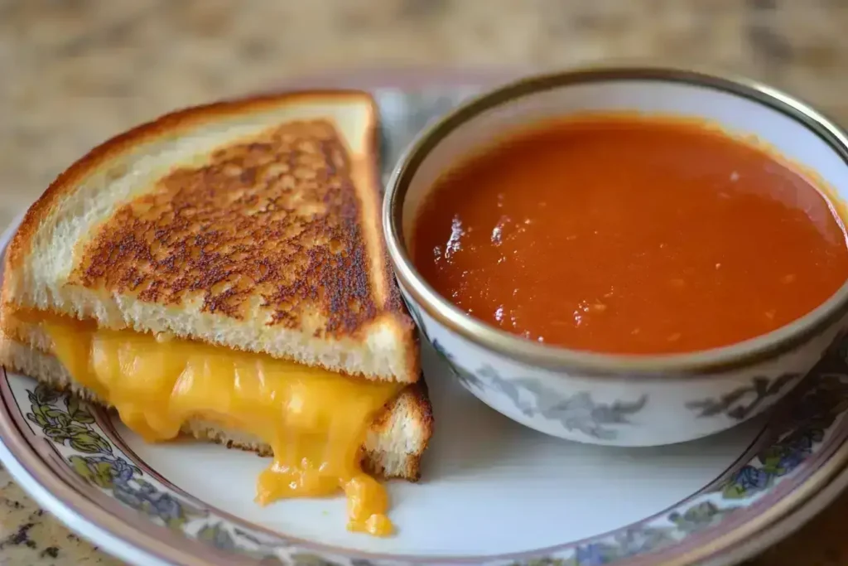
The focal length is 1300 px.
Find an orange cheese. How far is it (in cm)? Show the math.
Location: (241, 403)
Opposite edges: (42, 322), (383, 488)
Size in pixels = √((383 − 42)² + (488 − 322)²) = 379 px
Physical size ≈ 10.0 cm
Depth = focal length × physical size ÷ size in pixels = 1300 × 10.0 ÷ 379 = 34.3 cm
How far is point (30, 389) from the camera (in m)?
0.35
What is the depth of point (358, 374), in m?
0.34
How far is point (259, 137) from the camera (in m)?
0.42
